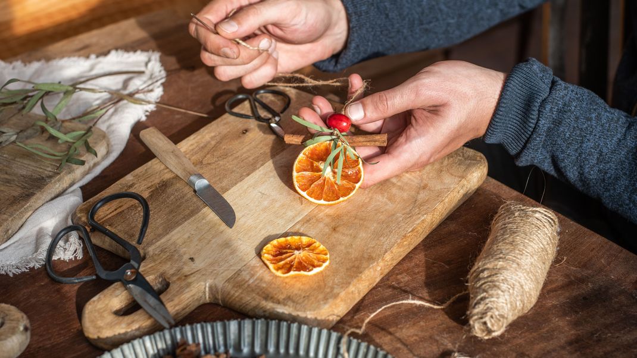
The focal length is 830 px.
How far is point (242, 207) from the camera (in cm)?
88.8
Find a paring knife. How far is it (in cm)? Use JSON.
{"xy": [188, 173], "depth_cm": 91.3}
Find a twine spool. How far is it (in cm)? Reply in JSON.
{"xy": [511, 267], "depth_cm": 78.4}
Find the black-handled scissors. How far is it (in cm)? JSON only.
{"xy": [127, 267], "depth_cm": 80.9}
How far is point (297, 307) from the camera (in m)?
0.789
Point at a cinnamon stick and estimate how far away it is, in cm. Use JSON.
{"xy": [349, 139], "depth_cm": 90.5}
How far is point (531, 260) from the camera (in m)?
0.793
